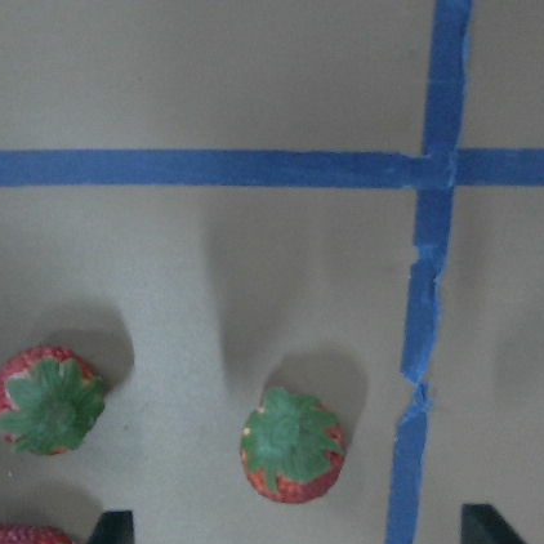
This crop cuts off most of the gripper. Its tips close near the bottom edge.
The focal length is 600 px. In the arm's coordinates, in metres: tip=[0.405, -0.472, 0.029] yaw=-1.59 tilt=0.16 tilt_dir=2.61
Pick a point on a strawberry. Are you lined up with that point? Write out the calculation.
Strawberry: pixel (291, 451)
Spot straight below the gripper: (295, 512)
Offset right in the picture ≈ -0.001 m
Offset up in the picture ≈ 0.019 m
Picture right, in the arm's axes = (cos(yaw), sin(yaw)) = (cos(-1.59), sin(-1.59)) = (-0.019, -1.000)
Picture up, in the arm's axes = (-sin(yaw), cos(yaw)) = (1.000, -0.019)
Move = offset right * picture right + offset up * picture up = -0.001 * (-0.019, -1.000) + 0.019 * (1.000, -0.019) = (0.019, 0.001) m
Target = tip + move = (0.405, -0.472) + (0.019, 0.001) = (0.424, -0.471) m
Length of the move = sqrt(0.019^2 + 0.001^2) = 0.019 m
Lined up (within 0.02 m)? 0.019 < 0.02, so yes
